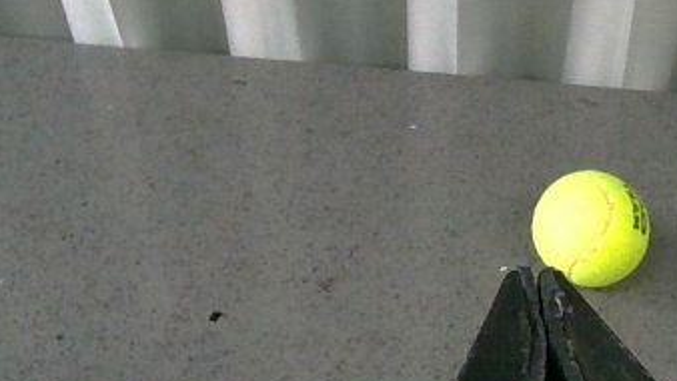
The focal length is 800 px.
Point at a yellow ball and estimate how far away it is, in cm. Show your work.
Position in the image: (591, 225)
Edge pixels: (543, 194), (639, 259)
Apparent size = √((639 − 543)² + (259 − 194)²) = 116 px
True size ≈ 6.4 cm
Depth = focal length × true size ÷ apparent size = 800 × 6.4 ÷ 116 = 44.1 cm
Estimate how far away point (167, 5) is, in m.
0.70
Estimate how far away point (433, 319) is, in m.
0.45
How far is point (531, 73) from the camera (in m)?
0.67
